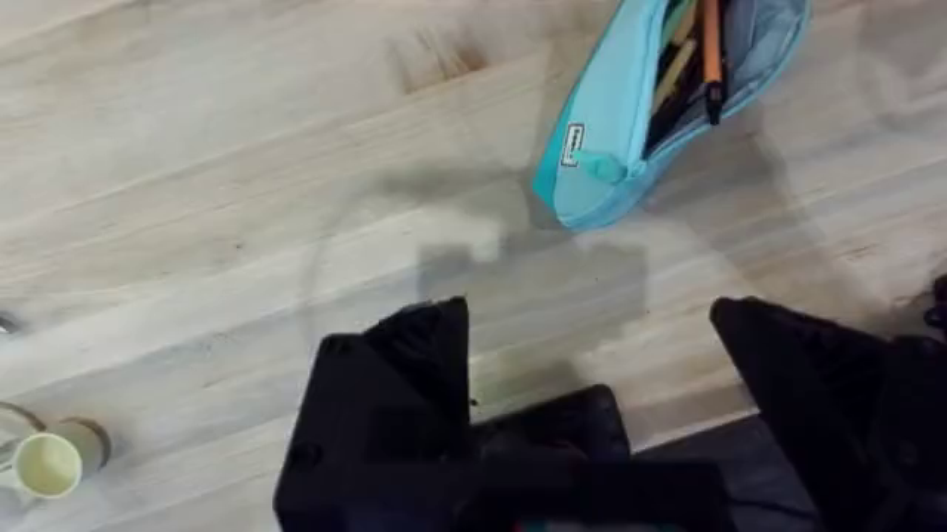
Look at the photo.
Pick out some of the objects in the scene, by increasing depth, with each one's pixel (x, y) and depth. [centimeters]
orange pen: [712, 24]; 38.8 cm
light blue pencil case: [595, 166]; 39.1 cm
yellow mug: [49, 463]; 45.2 cm

